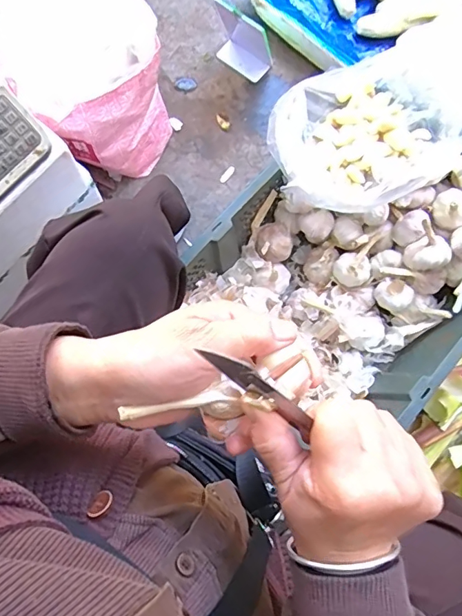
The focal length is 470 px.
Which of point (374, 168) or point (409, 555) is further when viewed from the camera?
point (374, 168)

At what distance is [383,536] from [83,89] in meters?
0.786

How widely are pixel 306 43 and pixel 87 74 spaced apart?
1.531 ft

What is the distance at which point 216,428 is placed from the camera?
0.273 meters

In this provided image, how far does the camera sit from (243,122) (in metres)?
0.985

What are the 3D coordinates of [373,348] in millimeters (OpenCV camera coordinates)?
(213, 61, 718)

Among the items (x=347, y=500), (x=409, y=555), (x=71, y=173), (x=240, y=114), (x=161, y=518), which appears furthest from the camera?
(x=240, y=114)

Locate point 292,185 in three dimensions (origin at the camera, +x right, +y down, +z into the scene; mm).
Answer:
(74, -150, 578)

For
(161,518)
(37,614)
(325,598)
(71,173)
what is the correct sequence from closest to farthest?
1. (37,614)
2. (325,598)
3. (161,518)
4. (71,173)

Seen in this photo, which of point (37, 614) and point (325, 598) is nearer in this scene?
point (37, 614)

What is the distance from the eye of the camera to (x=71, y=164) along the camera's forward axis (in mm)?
699

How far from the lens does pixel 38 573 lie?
0.602 feet

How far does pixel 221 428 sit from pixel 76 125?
25.83 inches

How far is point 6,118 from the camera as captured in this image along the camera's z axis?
0.604m

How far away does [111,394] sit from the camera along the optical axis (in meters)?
0.257

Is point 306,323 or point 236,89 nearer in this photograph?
point 306,323

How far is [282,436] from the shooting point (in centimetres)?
24.8

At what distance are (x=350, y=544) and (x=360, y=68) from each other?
622 mm

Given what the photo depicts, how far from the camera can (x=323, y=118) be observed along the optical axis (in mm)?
660

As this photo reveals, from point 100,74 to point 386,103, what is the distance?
45.1 centimetres

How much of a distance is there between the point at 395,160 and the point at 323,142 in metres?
0.099

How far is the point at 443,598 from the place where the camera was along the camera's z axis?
36.9 cm

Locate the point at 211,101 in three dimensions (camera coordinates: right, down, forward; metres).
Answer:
(-0.042, -0.435, 0.994)
